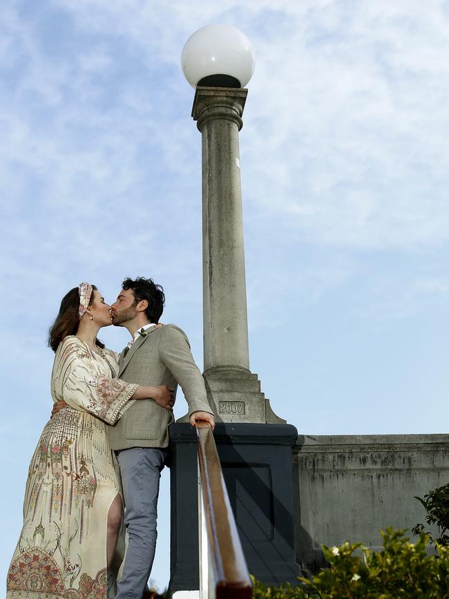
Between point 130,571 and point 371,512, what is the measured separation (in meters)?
3.07

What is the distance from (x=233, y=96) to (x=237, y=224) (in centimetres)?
145

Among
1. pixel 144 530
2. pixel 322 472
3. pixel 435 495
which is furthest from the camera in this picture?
pixel 322 472

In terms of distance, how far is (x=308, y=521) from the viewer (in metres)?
6.39

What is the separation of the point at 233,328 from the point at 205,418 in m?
3.67

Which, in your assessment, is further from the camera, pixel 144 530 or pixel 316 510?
pixel 316 510

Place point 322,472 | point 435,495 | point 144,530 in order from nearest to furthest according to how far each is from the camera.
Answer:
1. point 144,530
2. point 435,495
3. point 322,472

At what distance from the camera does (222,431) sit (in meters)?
4.46

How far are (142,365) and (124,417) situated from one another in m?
0.36

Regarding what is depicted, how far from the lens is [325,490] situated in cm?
651

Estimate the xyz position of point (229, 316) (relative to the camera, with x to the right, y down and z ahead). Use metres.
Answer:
(0.05, 0.16, 7.67)

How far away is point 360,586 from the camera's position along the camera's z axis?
261cm

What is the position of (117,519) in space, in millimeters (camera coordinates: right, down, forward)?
(-572, 1173, 4203)

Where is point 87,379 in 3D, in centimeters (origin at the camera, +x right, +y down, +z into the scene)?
(-77, 45, 441)

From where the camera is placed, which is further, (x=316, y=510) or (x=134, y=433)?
(x=316, y=510)

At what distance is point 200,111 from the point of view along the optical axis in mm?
8500

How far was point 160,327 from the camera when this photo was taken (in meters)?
4.70

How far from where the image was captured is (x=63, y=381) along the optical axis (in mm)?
4473

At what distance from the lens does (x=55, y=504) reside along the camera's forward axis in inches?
164

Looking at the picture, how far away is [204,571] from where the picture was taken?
3252mm

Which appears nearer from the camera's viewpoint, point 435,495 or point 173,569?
point 173,569

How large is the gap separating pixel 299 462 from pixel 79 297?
2685 mm

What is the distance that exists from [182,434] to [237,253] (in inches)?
147
